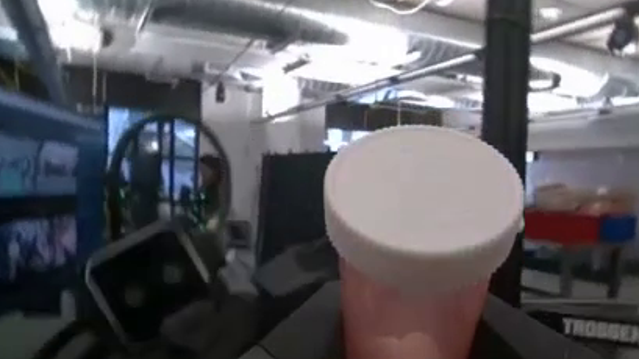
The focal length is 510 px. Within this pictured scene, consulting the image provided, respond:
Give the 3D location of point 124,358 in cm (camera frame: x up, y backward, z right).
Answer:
(-6.6, -18.6, -7.1)

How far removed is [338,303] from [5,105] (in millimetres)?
997

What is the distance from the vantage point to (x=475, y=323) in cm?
8.1

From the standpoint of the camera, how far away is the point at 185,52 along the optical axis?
492.5 cm

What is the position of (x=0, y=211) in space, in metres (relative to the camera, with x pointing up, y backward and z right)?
(-0.057, -0.909, -0.550)

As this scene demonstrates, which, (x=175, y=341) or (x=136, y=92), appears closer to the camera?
(x=175, y=341)

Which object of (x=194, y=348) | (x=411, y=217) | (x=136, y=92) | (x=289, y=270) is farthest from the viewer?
(x=136, y=92)

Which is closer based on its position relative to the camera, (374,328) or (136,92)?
(374,328)

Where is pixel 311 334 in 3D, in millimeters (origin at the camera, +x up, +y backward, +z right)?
(-24, -78, -1)

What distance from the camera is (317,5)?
4166 mm

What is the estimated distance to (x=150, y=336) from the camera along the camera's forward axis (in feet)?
0.634

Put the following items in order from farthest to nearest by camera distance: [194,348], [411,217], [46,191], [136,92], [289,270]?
[136,92]
[46,191]
[289,270]
[194,348]
[411,217]

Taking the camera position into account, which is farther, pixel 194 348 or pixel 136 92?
pixel 136 92

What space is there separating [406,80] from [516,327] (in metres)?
5.288

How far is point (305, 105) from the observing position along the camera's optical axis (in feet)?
17.026

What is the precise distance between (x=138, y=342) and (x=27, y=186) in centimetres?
92.5

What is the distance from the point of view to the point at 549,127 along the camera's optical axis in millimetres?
5454

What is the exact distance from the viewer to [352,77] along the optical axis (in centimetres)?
522.0

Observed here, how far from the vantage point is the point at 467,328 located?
8.0cm

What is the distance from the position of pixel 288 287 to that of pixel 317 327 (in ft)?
0.441

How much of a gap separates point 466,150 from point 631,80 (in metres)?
5.999

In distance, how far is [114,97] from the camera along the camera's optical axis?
15.919 ft

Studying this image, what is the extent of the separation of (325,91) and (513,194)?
5238 mm
